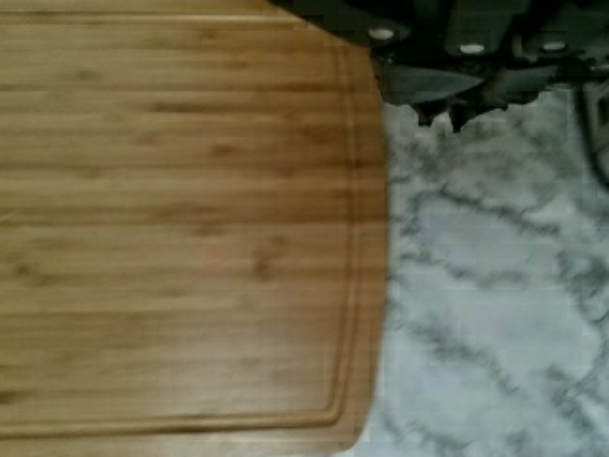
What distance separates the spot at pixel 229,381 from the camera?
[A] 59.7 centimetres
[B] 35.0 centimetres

B

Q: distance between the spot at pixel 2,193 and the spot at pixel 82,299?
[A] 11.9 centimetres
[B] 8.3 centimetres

B

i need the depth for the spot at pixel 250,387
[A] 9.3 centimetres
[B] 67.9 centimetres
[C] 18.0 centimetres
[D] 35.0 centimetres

D

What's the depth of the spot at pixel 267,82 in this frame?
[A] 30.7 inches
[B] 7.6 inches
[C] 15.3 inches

C

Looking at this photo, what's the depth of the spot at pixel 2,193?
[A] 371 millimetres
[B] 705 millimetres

A

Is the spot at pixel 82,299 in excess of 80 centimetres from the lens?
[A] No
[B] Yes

A

